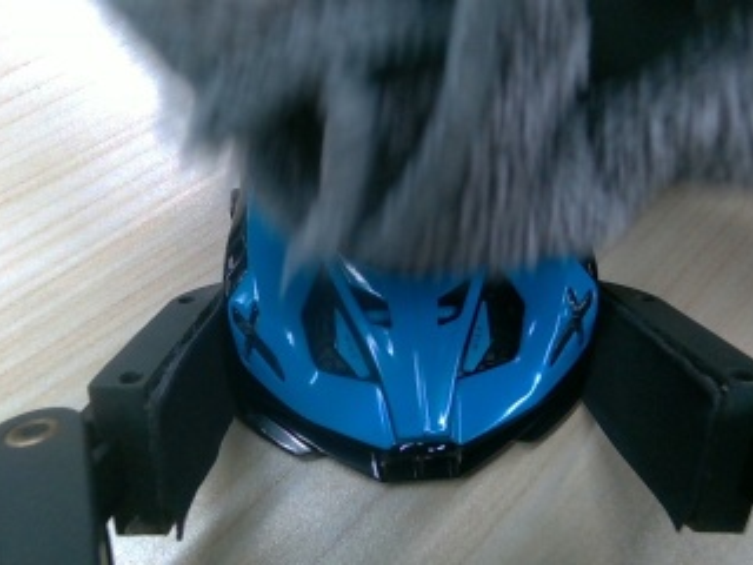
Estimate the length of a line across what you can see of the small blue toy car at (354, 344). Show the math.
True size ≈ 6.0 cm
Edges: (228, 319), (579, 389)
Apparent size = √((579 - 228)² + (389 - 319)²) = 358 px
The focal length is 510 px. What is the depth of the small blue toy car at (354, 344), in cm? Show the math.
Distance = focal length × true size / apparent size = 510 × 6.0 / 358 = 8.5 cm
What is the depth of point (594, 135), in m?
0.063
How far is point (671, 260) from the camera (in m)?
0.121
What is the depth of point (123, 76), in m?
0.153
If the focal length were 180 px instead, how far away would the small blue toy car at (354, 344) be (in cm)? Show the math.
Distance = focal length × true size / apparent size = 180 × 6.0 / 358 = 3.0 cm
